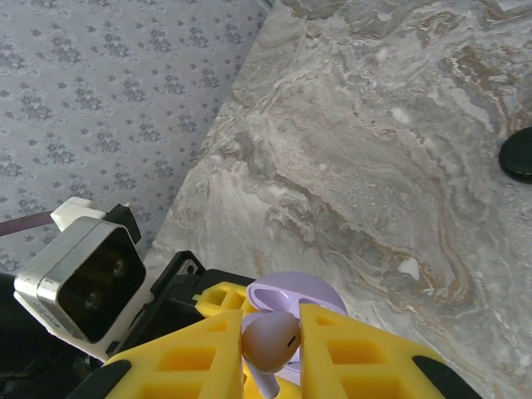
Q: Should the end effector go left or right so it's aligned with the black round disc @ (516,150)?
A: Should be right.
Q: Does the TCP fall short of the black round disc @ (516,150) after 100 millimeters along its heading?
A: Yes
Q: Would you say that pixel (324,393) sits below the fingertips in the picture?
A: Yes.
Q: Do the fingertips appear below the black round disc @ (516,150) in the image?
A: Yes.
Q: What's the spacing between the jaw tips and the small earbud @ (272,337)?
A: Roughly 13 millimeters.
